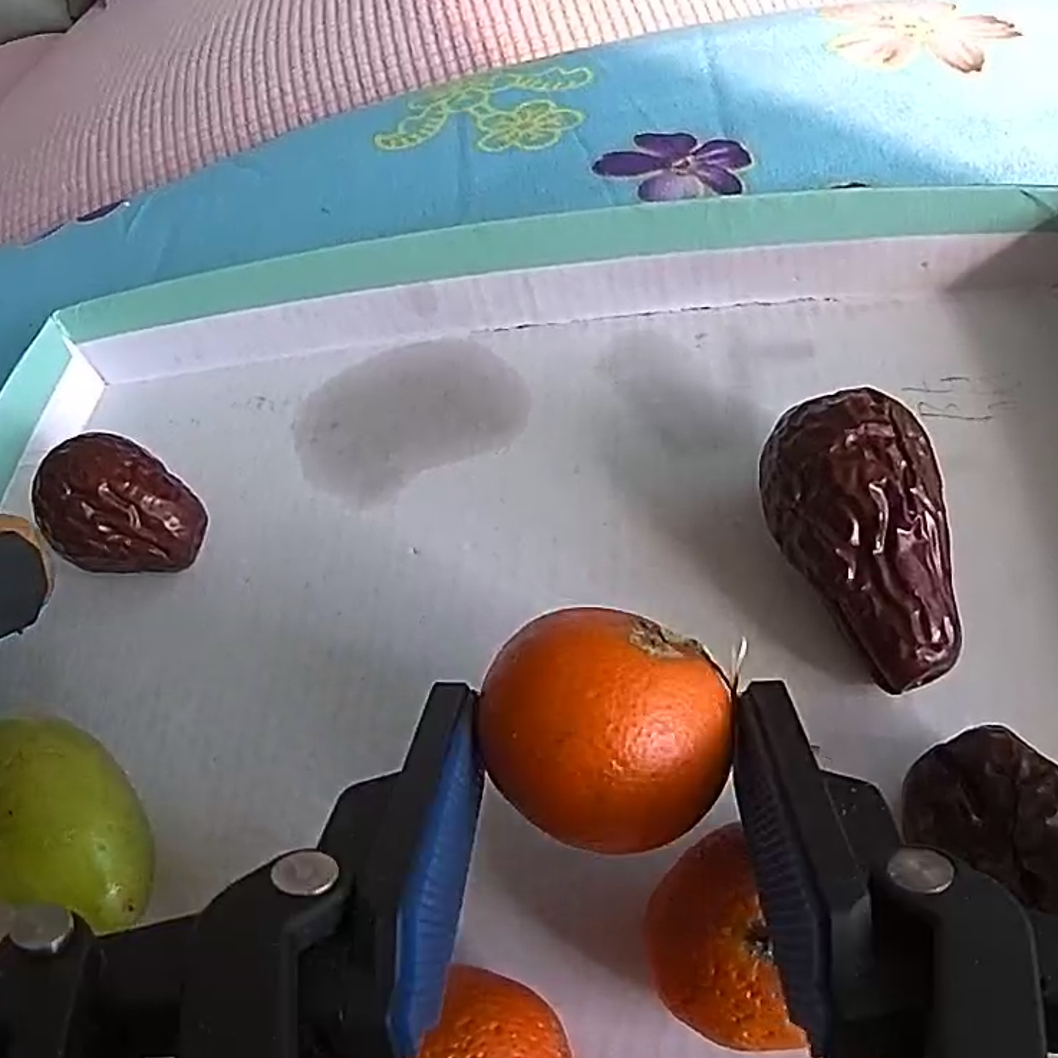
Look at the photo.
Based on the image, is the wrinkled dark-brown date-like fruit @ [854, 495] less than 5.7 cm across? yes
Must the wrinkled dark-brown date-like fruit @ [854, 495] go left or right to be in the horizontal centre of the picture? left
